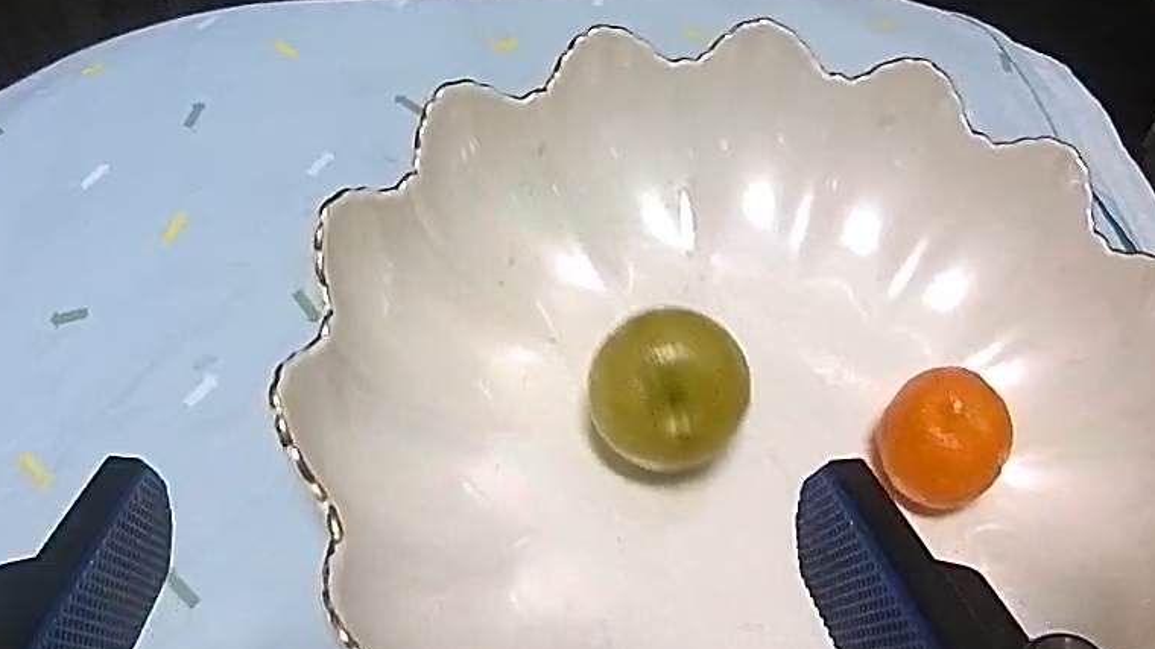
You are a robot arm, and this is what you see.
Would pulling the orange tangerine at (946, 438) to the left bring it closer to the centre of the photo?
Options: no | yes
yes
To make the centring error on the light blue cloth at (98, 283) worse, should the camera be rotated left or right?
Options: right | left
right
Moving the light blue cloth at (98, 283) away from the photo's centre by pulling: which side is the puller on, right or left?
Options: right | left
left
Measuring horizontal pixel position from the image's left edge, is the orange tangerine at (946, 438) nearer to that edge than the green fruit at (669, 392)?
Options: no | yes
no
